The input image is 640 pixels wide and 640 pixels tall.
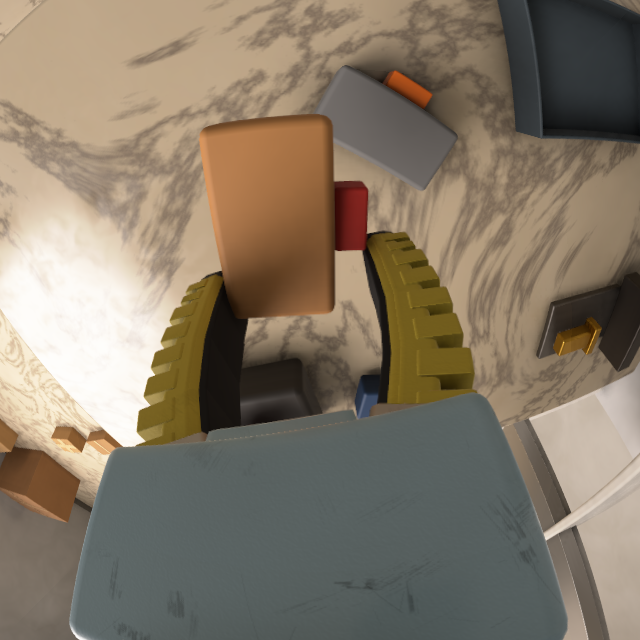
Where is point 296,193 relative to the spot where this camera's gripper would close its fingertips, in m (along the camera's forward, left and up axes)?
(-0.037, -0.001, 0.027)

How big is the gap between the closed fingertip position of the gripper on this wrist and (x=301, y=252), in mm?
25

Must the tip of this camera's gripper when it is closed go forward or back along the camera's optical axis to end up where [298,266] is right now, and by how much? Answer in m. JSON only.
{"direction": "back", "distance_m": 0.020}

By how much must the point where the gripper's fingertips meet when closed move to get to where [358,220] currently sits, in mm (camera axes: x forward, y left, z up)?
(-23, -23, 22)

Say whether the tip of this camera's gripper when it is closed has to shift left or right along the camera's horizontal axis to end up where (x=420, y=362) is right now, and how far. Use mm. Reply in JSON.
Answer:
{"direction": "right", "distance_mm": 31}

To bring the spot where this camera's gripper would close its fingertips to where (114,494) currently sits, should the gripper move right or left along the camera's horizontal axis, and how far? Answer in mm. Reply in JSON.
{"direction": "left", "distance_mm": 32}

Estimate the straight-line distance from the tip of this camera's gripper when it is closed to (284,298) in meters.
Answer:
0.014

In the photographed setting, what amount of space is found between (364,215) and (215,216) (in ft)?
0.179

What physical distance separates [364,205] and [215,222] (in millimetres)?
55

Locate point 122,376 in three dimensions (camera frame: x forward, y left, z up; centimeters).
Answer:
(33.7, 24.2, -6.9)

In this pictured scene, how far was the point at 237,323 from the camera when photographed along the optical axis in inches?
5.27

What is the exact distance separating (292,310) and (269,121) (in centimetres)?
7.4

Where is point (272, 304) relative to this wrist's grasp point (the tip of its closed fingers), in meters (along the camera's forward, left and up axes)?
(-0.010, 0.011, -0.009)

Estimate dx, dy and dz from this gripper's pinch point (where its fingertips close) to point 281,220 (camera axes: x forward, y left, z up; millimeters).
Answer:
(-31, 5, 19)

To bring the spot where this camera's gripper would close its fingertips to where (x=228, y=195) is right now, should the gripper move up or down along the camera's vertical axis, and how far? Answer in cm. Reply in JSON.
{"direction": "up", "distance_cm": 2.7}

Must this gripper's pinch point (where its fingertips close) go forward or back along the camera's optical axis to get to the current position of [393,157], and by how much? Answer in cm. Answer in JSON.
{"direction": "forward", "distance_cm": 4.5}

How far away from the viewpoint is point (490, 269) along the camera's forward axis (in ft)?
0.901

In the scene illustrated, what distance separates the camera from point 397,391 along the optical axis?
6.7cm

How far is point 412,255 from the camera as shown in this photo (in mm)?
107

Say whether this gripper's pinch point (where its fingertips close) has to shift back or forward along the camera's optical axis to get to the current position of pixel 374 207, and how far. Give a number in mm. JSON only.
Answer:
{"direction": "forward", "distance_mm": 96}
